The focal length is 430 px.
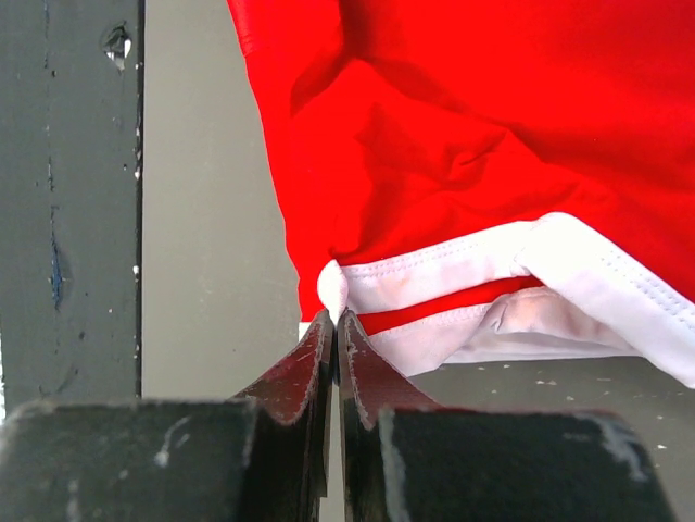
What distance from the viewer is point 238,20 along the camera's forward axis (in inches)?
7.15

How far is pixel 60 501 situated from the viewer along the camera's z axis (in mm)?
29

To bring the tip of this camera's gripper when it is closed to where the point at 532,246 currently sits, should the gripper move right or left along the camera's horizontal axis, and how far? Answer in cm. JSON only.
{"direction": "right", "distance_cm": 6.5}

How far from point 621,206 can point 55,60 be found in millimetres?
291

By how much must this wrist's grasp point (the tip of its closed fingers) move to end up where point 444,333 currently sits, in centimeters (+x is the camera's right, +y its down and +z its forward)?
(3.9, 0.5, 0.7)

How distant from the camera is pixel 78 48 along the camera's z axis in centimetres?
23.3

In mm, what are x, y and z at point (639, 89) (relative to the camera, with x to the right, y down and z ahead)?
(97, -58, 139)

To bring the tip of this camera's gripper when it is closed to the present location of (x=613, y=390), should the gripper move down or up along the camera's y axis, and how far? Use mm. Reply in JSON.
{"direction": "down", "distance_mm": 29}

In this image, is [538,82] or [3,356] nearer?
[538,82]

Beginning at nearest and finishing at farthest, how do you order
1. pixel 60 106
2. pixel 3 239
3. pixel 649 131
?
pixel 649 131 → pixel 60 106 → pixel 3 239

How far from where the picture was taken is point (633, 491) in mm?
31

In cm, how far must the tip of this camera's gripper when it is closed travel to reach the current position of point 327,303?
1.2

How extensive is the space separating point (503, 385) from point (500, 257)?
6.3cm

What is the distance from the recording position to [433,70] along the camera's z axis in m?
0.157

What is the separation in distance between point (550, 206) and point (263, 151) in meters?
0.131

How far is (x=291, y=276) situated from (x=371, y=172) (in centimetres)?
7.8

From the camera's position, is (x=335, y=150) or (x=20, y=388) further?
(x=20, y=388)

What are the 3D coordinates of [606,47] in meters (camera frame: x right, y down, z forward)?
(0.087, -0.073, 0.141)

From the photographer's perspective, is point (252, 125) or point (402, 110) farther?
point (252, 125)

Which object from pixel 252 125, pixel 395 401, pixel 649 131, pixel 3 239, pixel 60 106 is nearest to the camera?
pixel 395 401

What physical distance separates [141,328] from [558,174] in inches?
8.97

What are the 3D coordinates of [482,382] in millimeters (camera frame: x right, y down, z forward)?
(58, 51, 183)

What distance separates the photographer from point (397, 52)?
160mm

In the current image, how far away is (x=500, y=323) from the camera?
6.26 inches

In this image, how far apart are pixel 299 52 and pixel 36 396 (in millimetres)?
279

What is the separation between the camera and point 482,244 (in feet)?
0.490

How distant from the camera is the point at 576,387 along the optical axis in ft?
0.558
